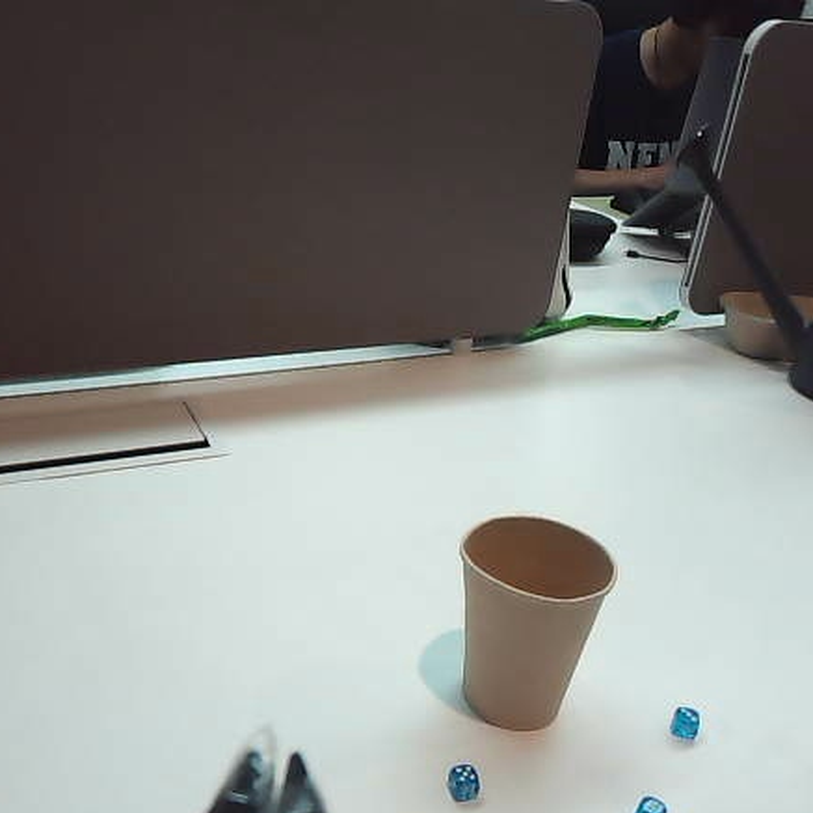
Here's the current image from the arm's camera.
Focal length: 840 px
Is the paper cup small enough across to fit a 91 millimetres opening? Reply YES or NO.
YES
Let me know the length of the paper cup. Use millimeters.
108
